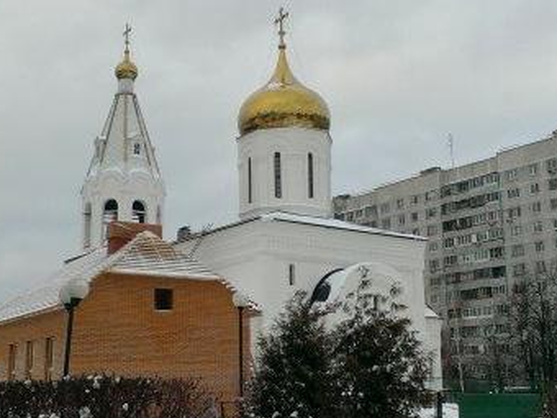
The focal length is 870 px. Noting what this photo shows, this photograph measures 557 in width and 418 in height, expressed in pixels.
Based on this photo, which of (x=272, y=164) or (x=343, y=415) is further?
(x=272, y=164)

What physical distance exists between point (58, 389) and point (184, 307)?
1129 cm

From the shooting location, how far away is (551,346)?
48.7 metres

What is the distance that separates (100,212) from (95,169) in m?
1.89

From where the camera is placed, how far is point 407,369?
41.4ft

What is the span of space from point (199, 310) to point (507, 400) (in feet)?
28.4

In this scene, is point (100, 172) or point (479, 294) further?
point (479, 294)

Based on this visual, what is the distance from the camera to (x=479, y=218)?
62.7m

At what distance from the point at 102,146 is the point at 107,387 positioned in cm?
2614

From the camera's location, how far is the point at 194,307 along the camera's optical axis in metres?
21.7

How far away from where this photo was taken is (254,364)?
14.2 m

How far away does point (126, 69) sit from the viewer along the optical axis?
37012 millimetres

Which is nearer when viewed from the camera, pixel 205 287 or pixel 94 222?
pixel 205 287

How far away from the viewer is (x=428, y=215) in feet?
219

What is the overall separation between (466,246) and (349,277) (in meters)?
33.6

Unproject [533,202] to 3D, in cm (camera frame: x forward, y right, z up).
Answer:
(5927, 1697, 43)

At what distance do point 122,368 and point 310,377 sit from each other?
360 inches

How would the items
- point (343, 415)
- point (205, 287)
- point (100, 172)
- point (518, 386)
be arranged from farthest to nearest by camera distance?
point (518, 386), point (100, 172), point (205, 287), point (343, 415)

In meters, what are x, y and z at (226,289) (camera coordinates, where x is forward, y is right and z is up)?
(22.38, -1.34, -2.08)

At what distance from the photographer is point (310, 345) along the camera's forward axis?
12.7m

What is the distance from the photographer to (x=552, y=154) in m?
58.3

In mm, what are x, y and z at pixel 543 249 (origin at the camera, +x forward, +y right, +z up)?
(58550, 17403, -2710)

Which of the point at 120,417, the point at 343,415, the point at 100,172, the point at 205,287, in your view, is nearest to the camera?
the point at 120,417
